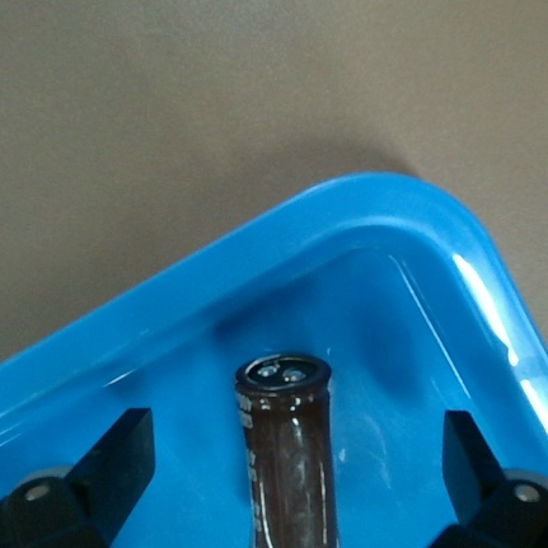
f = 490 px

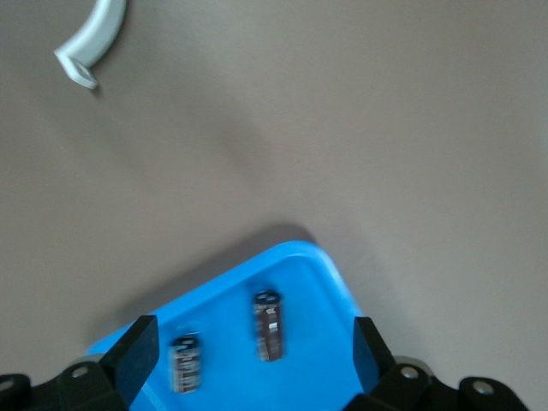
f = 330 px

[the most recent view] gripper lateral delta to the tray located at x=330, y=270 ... 6 cm right
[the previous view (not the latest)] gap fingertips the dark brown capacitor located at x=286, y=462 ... 3 cm
